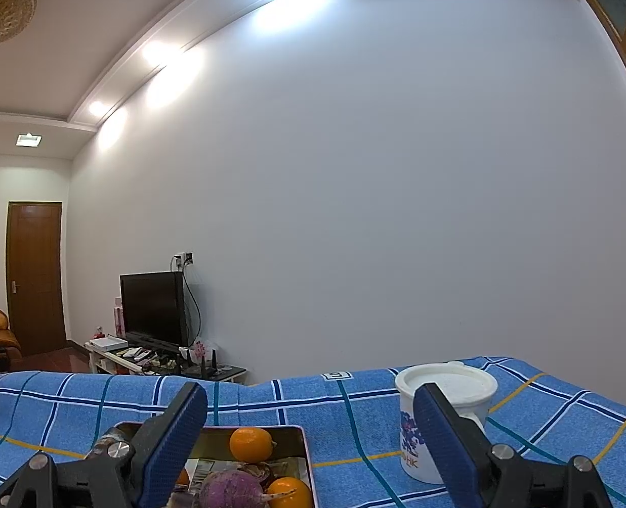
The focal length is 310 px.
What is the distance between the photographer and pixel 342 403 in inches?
12.98

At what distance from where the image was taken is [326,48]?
4.688 feet

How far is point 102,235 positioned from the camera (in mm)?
2622

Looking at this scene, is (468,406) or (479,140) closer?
(468,406)

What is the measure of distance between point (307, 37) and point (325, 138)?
0.725 m

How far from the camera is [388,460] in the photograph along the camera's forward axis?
26.8cm

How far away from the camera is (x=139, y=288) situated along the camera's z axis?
74.97 inches

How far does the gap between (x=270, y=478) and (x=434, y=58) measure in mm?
1554

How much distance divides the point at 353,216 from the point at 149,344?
1564 mm

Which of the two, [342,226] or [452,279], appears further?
[342,226]

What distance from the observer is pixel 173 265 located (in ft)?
6.214

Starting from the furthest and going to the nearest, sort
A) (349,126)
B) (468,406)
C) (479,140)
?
1. (349,126)
2. (479,140)
3. (468,406)

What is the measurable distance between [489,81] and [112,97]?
338.1cm

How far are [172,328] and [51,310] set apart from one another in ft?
10.276

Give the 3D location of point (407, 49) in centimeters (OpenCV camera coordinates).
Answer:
(43.9, -99.8, 120.0)

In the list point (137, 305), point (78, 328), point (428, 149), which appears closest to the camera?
point (428, 149)

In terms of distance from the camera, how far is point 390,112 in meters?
1.253

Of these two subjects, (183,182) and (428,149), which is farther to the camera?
(183,182)

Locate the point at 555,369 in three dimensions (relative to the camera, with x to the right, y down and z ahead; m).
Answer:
(0.936, 0.395, 0.856)

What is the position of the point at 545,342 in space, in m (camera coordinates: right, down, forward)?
(0.886, 0.293, 0.897)

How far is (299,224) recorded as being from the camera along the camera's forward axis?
57.91 inches

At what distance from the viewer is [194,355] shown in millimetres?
1548

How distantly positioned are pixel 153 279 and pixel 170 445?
200.4 cm
